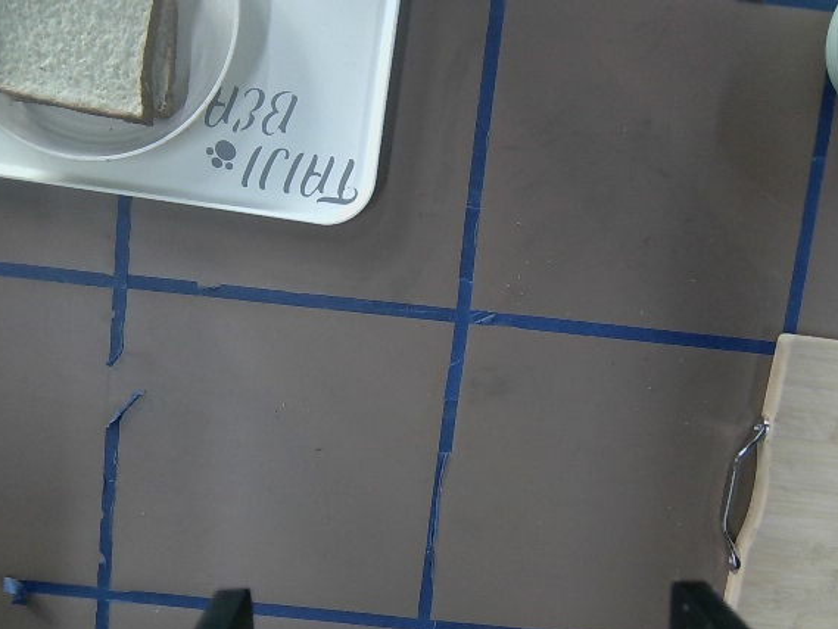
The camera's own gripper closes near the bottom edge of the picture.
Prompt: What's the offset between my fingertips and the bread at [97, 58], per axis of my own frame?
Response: 0.206 metres to the left, 0.212 metres up, 0.292 metres forward.

